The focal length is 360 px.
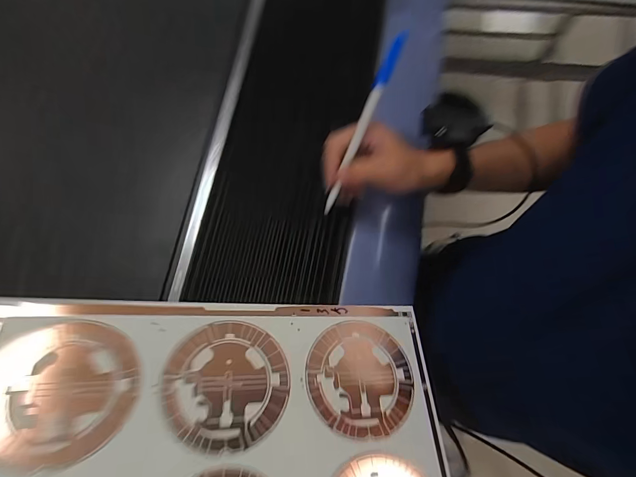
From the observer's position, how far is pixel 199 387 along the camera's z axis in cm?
25.9

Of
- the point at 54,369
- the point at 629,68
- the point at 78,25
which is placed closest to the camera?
the point at 54,369

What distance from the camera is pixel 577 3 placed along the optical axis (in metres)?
0.715

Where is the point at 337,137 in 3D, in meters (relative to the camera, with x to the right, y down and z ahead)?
(0.020, -0.101, 0.356)

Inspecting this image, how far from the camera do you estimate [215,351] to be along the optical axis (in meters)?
0.273

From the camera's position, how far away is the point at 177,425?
0.796 feet

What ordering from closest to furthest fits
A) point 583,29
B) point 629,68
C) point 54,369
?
point 54,369
point 629,68
point 583,29

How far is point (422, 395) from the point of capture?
0.296 meters

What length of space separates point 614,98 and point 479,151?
128 millimetres

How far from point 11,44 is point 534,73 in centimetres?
110.4

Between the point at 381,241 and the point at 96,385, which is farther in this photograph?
the point at 381,241

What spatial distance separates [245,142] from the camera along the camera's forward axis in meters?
0.447

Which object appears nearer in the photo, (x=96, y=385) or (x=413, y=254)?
(x=96, y=385)

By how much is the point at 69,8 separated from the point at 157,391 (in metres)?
0.588

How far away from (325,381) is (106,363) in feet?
0.524

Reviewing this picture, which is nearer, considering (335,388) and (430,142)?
(335,388)

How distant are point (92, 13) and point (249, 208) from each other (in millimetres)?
399

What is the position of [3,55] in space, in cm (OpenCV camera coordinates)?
(-46.7, -27.2, 53.0)

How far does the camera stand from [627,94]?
1.161 ft

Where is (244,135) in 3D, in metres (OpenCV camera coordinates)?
(-0.092, -0.129, 0.447)

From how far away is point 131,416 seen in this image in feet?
0.779

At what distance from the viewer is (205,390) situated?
259mm

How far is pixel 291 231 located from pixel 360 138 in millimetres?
142
